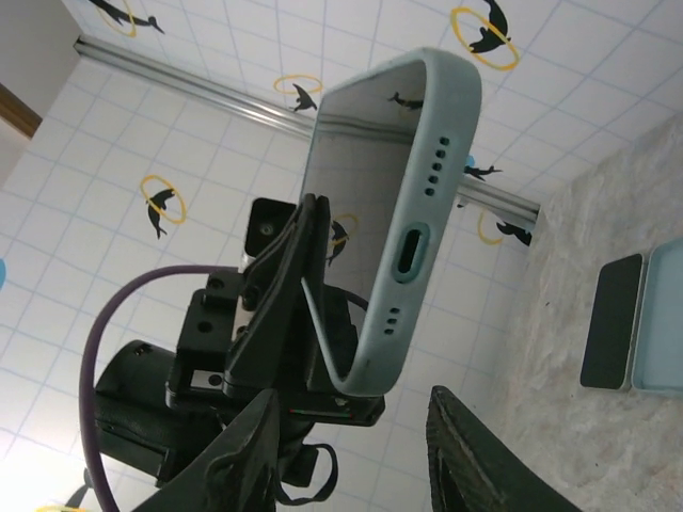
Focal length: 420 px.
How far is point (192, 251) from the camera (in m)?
0.77
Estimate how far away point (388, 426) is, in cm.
72.7
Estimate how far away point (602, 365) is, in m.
0.43
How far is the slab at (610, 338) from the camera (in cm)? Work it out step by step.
True size ≈ 14.4 cm
Opposite edges: (604, 388), (620, 259)
Apparent size = √((620 − 604)² + (388 − 259)²) = 130 px
Distance from the camera = focal length × true size ÷ apparent size = 420 × 14.4 ÷ 130 = 46.5 cm
